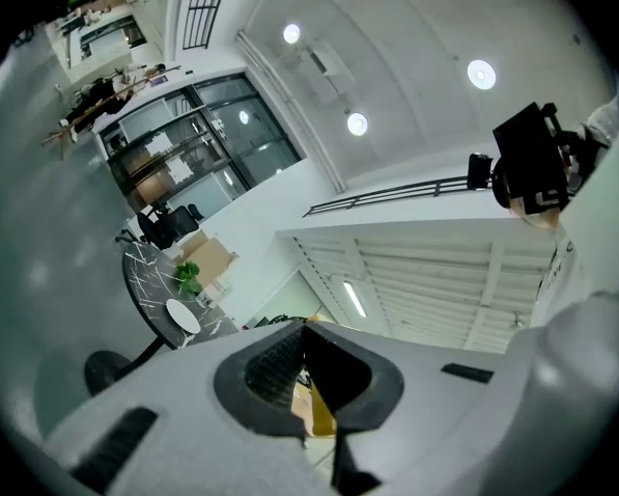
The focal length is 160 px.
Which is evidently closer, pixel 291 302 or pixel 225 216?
pixel 225 216

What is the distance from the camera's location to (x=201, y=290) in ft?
2.413

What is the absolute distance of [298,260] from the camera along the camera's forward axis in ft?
14.261

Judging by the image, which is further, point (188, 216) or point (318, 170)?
point (318, 170)

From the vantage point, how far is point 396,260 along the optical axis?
2.249 metres

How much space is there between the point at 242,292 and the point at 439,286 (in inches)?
151.82

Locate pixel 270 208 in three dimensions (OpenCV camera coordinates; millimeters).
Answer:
(-980, -1000, 3763)

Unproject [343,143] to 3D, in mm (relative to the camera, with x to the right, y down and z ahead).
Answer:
(1053, -3130, 4149)

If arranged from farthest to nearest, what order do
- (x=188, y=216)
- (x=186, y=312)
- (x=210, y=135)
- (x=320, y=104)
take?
(x=320, y=104) > (x=210, y=135) > (x=188, y=216) > (x=186, y=312)

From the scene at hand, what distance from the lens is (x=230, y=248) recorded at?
3251 millimetres

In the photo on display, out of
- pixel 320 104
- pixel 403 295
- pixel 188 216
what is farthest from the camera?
pixel 320 104

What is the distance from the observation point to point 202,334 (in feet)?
1.551

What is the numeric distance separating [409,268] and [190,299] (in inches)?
101.87

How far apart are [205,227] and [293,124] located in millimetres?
3794

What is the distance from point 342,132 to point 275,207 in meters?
3.011

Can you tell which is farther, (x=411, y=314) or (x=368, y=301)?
(x=368, y=301)

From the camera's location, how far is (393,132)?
3128 mm

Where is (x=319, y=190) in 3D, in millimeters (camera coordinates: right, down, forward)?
(328, -1781, 4663)

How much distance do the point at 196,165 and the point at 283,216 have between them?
2.510 metres

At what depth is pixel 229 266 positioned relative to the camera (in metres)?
3.180

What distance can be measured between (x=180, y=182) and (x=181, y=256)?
172.0 centimetres

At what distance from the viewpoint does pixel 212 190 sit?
10.540 ft

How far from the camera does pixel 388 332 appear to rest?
149.05 inches
